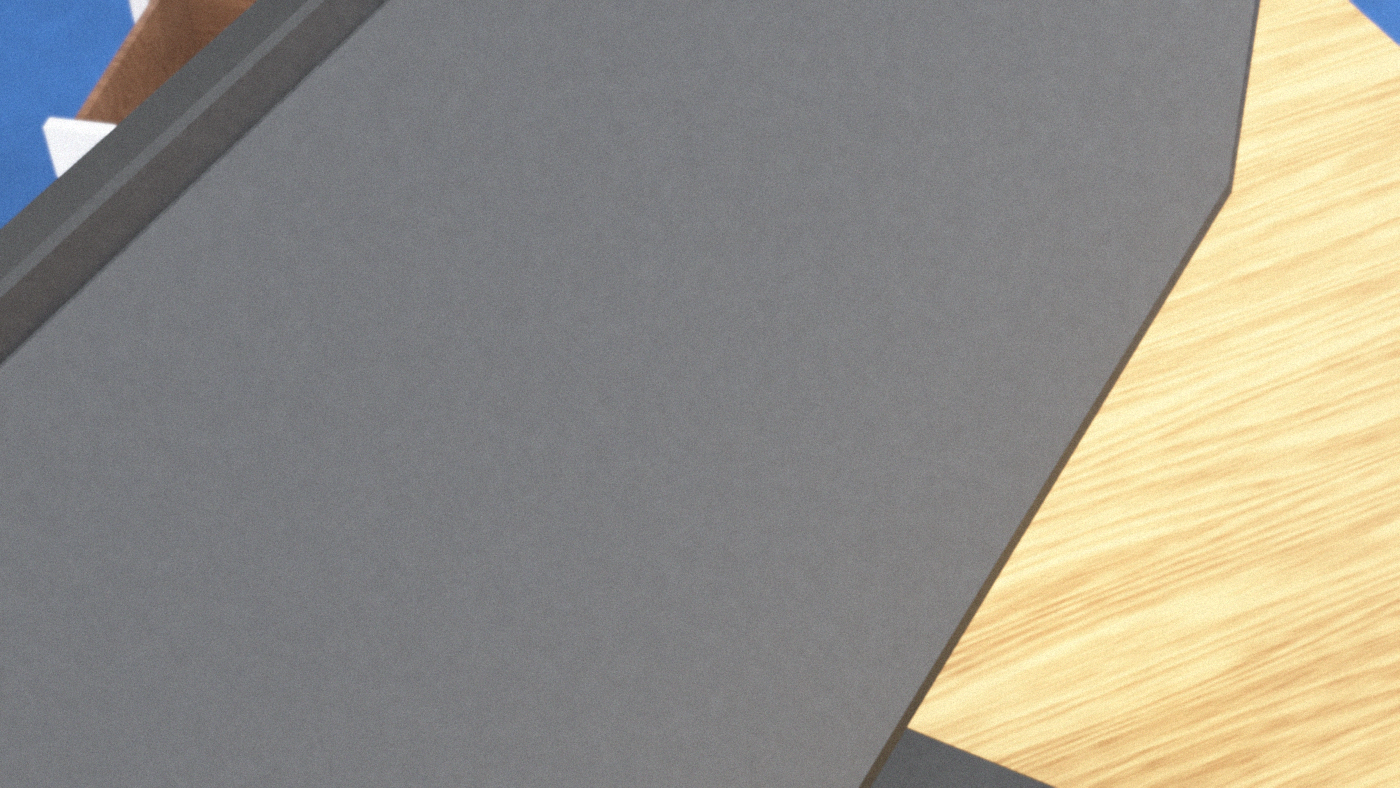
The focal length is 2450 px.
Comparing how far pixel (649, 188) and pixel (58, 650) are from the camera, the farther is pixel (649, 188).
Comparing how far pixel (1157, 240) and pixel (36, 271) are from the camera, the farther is pixel (1157, 240).
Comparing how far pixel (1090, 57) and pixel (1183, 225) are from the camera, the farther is pixel (1183, 225).
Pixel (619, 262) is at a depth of 423 millimeters.
